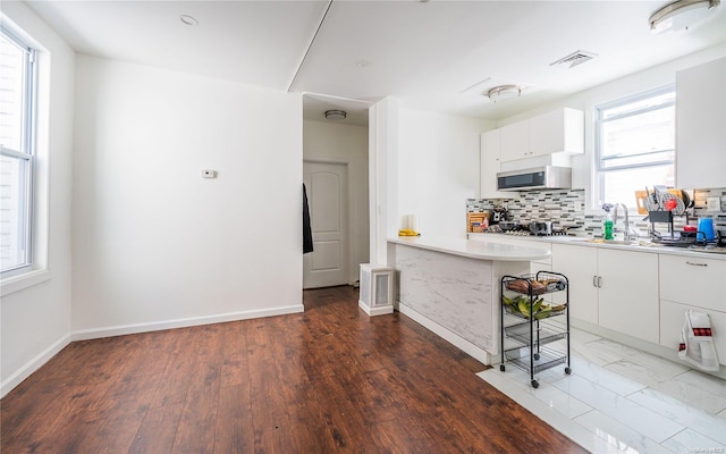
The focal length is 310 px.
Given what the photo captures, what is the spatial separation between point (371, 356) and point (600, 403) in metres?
1.55

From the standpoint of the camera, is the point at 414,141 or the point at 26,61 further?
the point at 414,141

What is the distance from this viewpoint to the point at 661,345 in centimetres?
252

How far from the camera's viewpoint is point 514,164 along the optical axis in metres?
4.25

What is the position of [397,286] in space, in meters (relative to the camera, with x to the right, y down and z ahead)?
(0.43, 0.74, 3.84)

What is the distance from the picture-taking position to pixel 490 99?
389cm

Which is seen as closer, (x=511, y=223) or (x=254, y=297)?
(x=254, y=297)

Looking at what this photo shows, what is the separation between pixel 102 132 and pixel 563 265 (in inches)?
188

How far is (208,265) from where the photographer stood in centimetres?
336

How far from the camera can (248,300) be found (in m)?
3.54

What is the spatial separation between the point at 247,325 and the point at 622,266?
12.0 feet

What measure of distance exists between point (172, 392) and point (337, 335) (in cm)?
140

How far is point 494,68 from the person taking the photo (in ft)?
10.2

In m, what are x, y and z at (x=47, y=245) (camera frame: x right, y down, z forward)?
(-2.55, 0.15, 2.52)

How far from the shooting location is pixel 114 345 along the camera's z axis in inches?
111

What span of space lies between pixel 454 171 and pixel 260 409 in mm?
3908

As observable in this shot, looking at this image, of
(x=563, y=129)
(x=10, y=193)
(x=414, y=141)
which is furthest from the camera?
(x=414, y=141)

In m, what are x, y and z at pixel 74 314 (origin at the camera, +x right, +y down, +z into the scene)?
(-2.69, 0.82, 2.90)

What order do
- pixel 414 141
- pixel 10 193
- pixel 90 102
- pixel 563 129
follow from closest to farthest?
pixel 10 193 → pixel 90 102 → pixel 563 129 → pixel 414 141

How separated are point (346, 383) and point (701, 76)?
3682mm

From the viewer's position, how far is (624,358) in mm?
2555

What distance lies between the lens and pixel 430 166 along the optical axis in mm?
4500

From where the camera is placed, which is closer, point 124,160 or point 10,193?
point 10,193
